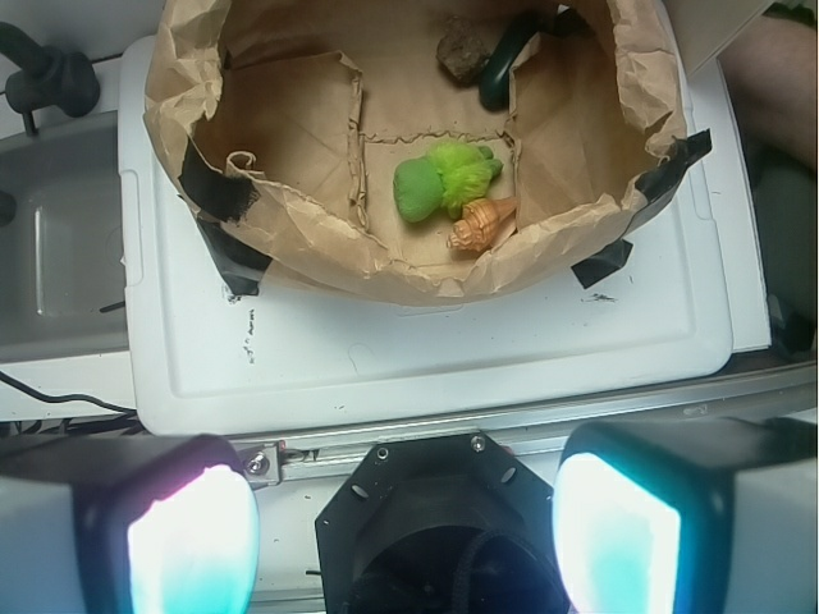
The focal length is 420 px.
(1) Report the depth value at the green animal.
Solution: ~259 mm.
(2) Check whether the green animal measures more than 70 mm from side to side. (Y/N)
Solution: N.
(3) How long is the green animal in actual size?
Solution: ~71 mm.
